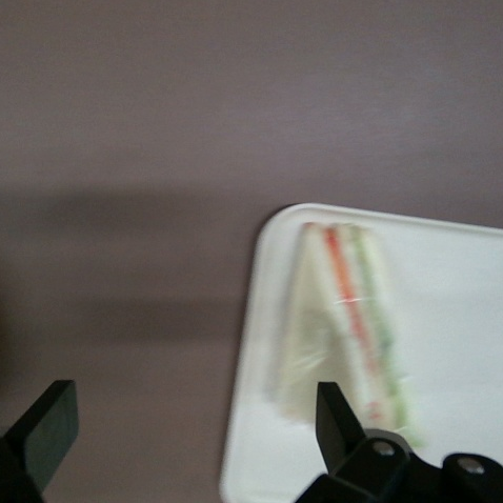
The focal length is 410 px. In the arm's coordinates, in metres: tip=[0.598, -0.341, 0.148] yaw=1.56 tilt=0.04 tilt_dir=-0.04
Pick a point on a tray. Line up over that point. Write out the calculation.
Tray: at (490, 314)
Spot straight below the gripper: (212, 286)
Offset right in the image ≈ 0.212 m
Offset up in the image ≈ -0.025 m
Image right, in the arm's axes = (cos(yaw), sin(yaw)) = (cos(1.56), sin(1.56)) = (0.011, 1.000)
Image up, in the arm's axes = (-sin(yaw), cos(yaw)) = (-1.000, 0.011)
Move = offset right · image right + offset up · image up = 0.212 · (0.011, 1.000) + (-0.025) · (-1.000, 0.011) = (0.027, 0.212) m
New position = tip + move = (0.598, -0.341) + (0.027, 0.212) = (0.625, -0.129) m
Distance to move = √(0.027² + 0.212²) = 0.214 m
Lined up to begin with (within 0.02 m)? 0.214 ≥ 0.02, so no
